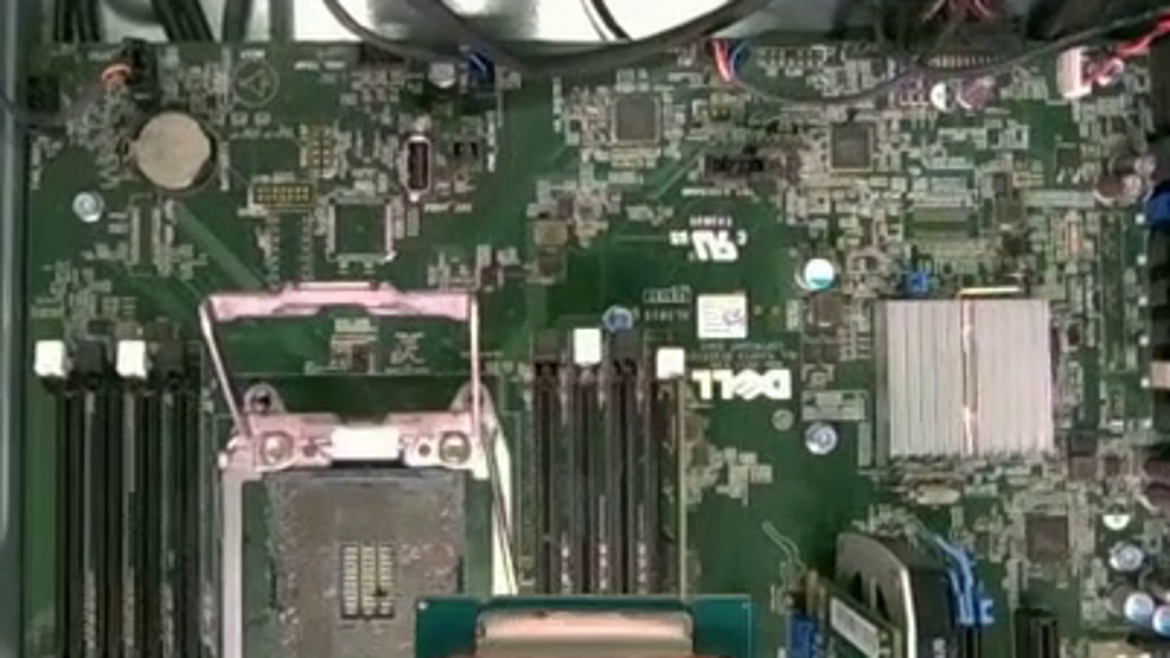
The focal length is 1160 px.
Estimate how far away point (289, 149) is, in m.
0.309
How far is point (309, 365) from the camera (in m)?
0.305
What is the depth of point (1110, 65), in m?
0.312
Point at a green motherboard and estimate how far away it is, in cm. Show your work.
Position in the image: (726, 280)
Endpoints: (24, 454), (1141, 473)
Span in the image = √((1141 - 24)² + (473 - 454)²) = 1117 px
True span ≈ 29.8 cm
Distance from the camera = focal length · true span / span in the image = 1160 · 29.8 / 1117 = 30.9 cm
